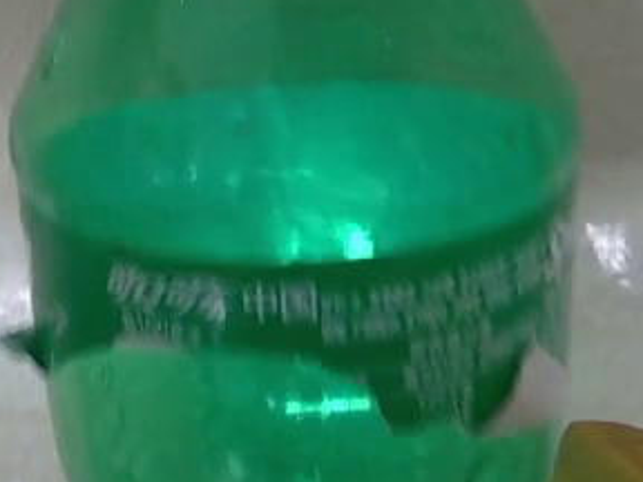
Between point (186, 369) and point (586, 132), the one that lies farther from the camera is point (586, 132).
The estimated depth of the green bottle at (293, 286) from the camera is seven centimetres.
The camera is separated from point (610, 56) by thirteen centimetres.
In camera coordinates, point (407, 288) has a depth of seven centimetres.
